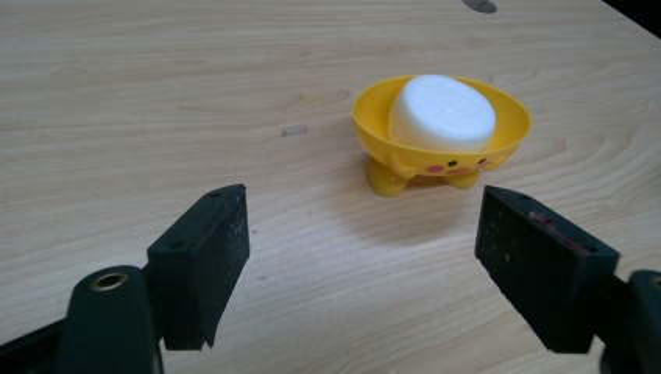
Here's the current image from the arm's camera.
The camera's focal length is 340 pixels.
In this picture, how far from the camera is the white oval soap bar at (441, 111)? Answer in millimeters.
Looks like 208 mm.
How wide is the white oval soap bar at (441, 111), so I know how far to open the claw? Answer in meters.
roughly 0.063 m
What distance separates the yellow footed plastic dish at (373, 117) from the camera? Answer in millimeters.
230 mm.
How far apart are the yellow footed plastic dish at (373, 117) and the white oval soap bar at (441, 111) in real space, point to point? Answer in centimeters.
I get 4.5 cm.
